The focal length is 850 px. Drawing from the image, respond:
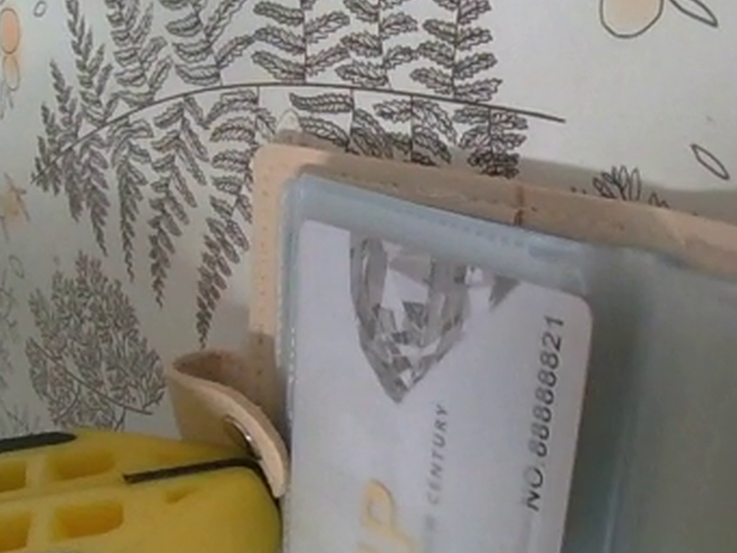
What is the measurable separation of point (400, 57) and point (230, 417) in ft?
0.227

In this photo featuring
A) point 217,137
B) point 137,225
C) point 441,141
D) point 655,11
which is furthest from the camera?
point 137,225

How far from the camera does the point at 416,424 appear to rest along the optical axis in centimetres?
11.5

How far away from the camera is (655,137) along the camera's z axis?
0.097 m

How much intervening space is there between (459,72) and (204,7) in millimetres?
65

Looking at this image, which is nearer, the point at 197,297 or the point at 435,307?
the point at 435,307

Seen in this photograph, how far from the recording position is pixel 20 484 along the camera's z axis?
154 millimetres

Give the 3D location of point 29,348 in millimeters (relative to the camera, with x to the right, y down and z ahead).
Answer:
(-93, 21, 249)

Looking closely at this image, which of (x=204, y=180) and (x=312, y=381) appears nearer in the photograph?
(x=312, y=381)

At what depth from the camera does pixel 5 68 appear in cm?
23.6

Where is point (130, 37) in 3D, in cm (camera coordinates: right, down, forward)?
(-4.8, -4.9, 18.6)

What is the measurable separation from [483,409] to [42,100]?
0.526ft

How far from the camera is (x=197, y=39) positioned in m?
0.168

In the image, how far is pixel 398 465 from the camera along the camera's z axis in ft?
0.389

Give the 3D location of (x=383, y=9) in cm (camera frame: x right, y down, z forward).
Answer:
(0.3, -3.9, 13.0)

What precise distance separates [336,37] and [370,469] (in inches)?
2.66

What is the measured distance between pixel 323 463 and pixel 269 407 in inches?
1.11

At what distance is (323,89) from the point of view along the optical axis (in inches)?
5.59

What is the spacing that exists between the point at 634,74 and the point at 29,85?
0.565ft

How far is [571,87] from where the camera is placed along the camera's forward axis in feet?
0.347

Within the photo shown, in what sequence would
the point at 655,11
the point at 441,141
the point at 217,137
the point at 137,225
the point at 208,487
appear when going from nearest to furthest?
the point at 655,11, the point at 441,141, the point at 208,487, the point at 217,137, the point at 137,225

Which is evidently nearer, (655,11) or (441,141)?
(655,11)

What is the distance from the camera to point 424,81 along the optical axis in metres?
0.125
